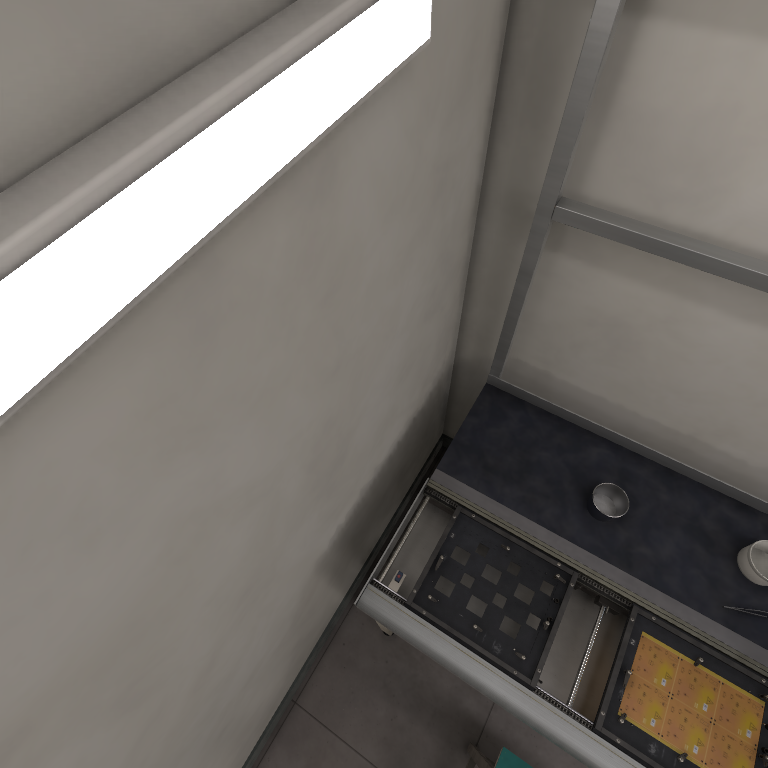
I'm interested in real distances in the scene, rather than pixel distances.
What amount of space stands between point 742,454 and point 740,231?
0.629 metres

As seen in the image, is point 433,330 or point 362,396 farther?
point 433,330

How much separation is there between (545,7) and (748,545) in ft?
3.767

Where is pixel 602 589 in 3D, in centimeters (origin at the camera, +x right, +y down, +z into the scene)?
(48.4, 45.5, 103.1)

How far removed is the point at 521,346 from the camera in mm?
1260

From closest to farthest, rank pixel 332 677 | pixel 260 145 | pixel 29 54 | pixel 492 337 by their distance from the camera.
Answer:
pixel 29 54
pixel 260 145
pixel 492 337
pixel 332 677

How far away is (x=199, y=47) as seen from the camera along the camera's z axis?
1.004ft

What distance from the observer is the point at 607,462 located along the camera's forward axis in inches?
45.91

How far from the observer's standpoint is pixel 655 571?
1.032 meters

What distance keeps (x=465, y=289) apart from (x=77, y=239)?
1.046 m

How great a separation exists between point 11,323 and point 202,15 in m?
0.227

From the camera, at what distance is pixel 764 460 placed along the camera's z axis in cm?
110.0

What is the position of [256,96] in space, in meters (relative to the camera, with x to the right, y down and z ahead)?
(-0.084, -0.190, 0.307)

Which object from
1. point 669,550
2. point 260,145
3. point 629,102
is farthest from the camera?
point 669,550

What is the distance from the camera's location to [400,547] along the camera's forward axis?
1.106 meters

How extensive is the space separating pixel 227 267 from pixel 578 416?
1.020 metres

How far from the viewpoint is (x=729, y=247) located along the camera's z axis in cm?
78.0

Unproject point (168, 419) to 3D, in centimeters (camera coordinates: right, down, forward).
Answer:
(-20.3, 3.3, 43.9)

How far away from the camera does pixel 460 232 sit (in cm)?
96.3

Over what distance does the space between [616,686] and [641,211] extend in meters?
0.915

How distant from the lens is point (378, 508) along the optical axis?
1.482 meters

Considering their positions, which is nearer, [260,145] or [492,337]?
[260,145]
